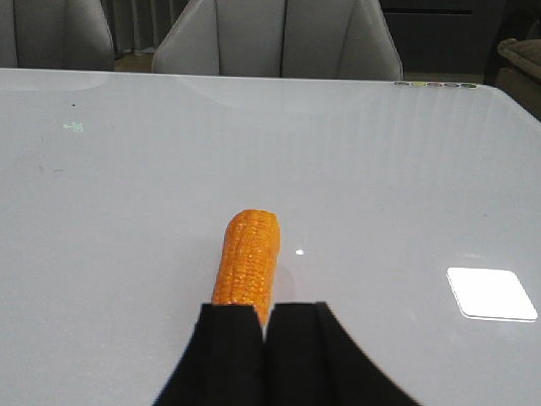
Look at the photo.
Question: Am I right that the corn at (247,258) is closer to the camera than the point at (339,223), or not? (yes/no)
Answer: yes

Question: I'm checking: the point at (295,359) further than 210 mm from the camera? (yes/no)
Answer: no

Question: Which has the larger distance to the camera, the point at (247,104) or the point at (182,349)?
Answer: the point at (247,104)

